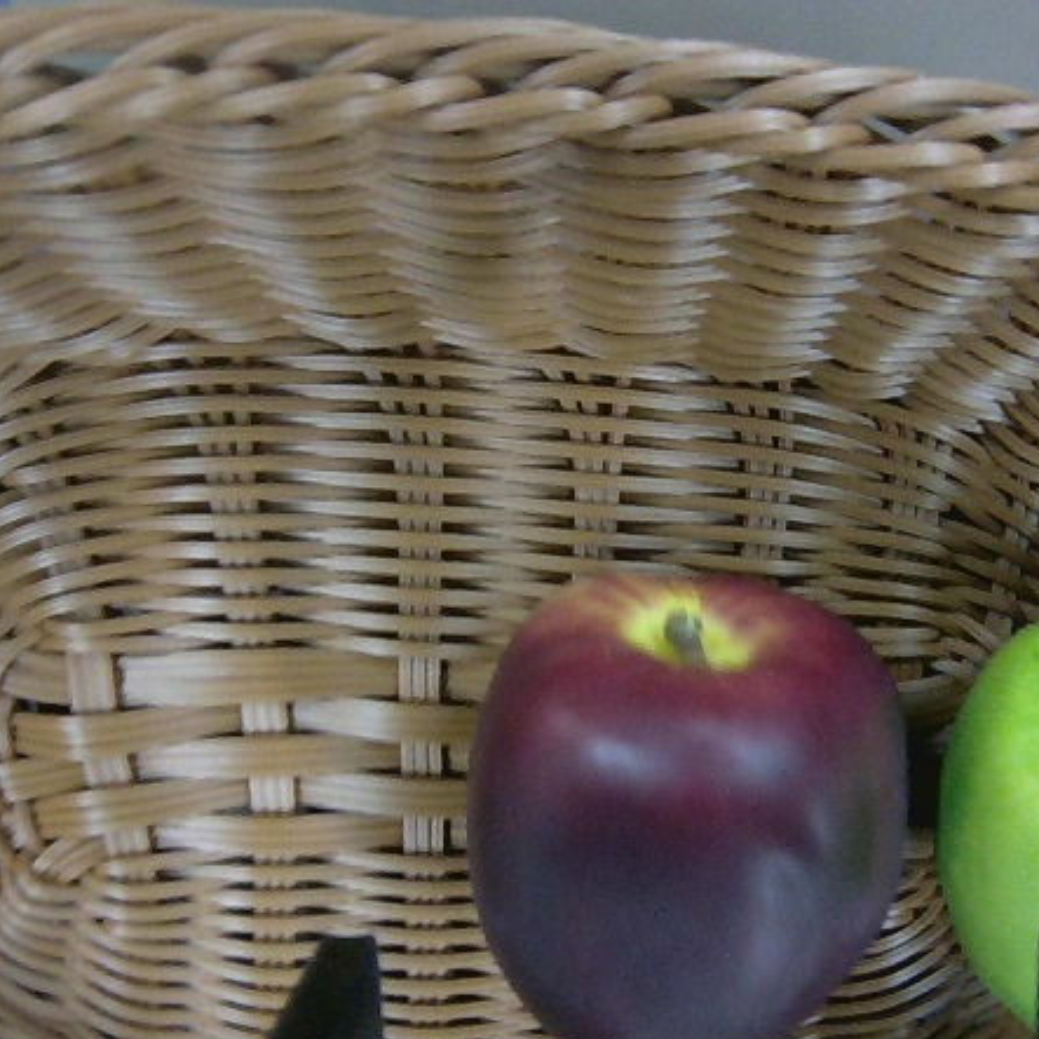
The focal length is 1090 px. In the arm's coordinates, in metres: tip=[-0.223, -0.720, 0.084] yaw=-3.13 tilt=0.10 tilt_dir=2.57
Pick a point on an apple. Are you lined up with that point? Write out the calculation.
Apple: pixel (688, 819)
Where the gripper would land: (694, 931)
Gap right in the image ≈ -0.001 m
Gap up in the image ≈ 0.018 m
Image right, in the arm's axes = (cos(yaw), sin(yaw)) = (cos(-3.13), sin(-3.13)) = (-1.000, -0.012)
Image up, in the arm's axes = (-sin(yaw), cos(yaw)) = (0.012, -1.000)
Move = gap right × image right + gap up × image up = -0.001 × (-1.000, -0.012) + 0.018 × (0.012, -1.000) = (0.001, -0.018) m
New position = tip + move = (-0.223, -0.720) + (0.001, -0.018) = (-0.222, -0.738) m
Distance to move = √(0.001² + (-0.018)²) = 0.018 m
Lined up (within 0.02 m)? 0.018 < 0.02, so yes
